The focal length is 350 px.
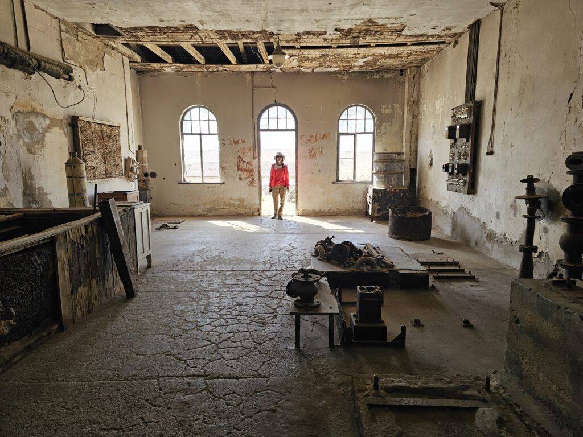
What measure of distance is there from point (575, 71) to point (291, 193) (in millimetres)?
11008

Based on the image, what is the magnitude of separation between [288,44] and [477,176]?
15.5ft

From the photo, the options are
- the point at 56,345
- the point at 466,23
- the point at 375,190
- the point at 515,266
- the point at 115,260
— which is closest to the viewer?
the point at 56,345

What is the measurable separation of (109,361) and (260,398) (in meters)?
1.35

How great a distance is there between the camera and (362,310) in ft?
10.3

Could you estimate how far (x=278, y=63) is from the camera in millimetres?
6527

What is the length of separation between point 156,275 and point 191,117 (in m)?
6.44

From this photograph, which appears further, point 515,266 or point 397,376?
point 515,266

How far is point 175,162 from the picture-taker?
1021 centimetres

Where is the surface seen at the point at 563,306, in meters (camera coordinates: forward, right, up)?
(1.83, 1.41, -0.46)

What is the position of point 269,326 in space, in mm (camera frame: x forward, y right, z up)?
(3451, -214, -1051)

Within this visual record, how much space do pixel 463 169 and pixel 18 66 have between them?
24.4ft

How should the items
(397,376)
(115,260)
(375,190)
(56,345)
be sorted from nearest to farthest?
1. (397,376)
2. (56,345)
3. (115,260)
4. (375,190)

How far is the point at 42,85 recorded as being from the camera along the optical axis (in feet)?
18.9

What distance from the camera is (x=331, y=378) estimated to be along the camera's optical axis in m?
2.63

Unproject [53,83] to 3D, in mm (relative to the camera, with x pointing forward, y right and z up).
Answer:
(6023, -4053, 2300)

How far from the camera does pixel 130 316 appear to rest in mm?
3701

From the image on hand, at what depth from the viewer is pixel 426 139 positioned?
8.98 meters

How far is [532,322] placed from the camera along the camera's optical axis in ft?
6.81

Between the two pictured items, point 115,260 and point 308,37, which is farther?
point 308,37

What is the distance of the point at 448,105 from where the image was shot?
24.8ft

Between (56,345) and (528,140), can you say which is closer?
(56,345)

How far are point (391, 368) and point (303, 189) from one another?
25.7 ft
